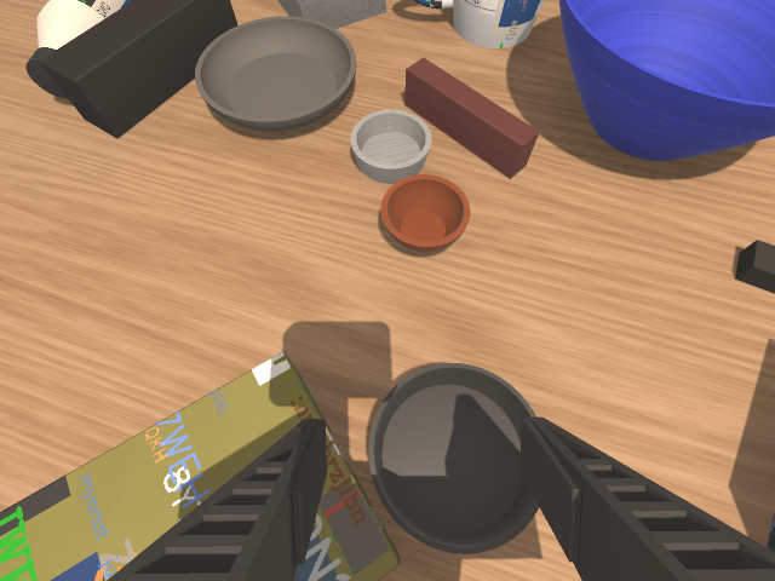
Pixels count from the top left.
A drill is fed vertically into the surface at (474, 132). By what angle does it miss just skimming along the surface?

0°

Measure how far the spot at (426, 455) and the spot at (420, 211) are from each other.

14.3 centimeters

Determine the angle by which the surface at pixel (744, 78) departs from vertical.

34°

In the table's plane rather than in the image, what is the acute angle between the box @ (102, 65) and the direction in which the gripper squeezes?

56°

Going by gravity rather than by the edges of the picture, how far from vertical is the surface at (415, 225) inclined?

90°

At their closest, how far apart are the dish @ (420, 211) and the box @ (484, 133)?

4.4 centimeters

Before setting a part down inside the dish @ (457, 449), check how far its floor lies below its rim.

1.9 centimeters

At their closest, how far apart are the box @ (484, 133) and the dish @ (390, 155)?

1.6 centimeters

